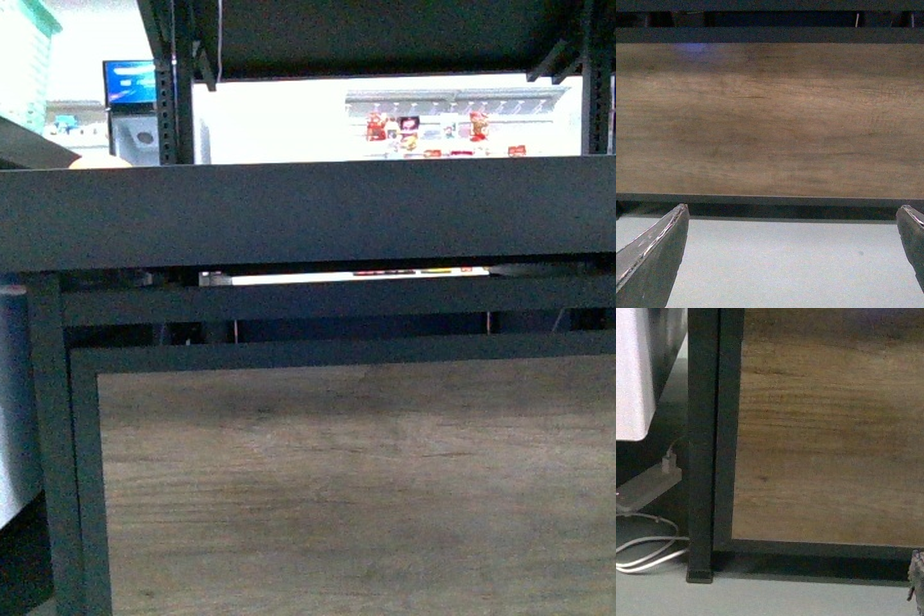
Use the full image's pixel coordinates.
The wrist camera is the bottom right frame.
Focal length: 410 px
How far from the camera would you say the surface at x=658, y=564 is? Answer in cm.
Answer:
around 78.2 cm
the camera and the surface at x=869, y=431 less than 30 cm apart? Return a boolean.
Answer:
false
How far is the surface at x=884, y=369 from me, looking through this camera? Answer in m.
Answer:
around 0.558 m
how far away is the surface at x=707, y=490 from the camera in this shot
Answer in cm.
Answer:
around 64.3 cm
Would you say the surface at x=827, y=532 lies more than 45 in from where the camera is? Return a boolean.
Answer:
false
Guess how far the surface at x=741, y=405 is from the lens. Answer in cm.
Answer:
around 57.4 cm
